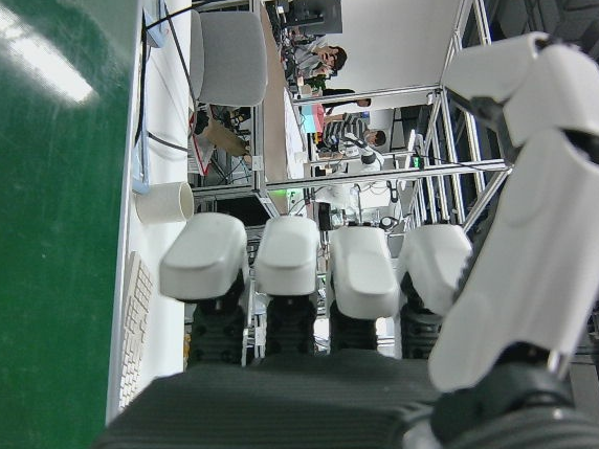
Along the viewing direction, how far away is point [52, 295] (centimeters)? 26 centimeters
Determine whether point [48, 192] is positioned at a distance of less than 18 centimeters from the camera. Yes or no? No
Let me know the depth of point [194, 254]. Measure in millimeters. 163 millimeters
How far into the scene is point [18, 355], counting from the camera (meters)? 0.23 meters
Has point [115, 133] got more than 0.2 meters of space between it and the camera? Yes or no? Yes
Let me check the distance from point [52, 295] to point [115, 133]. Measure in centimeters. 13 centimeters
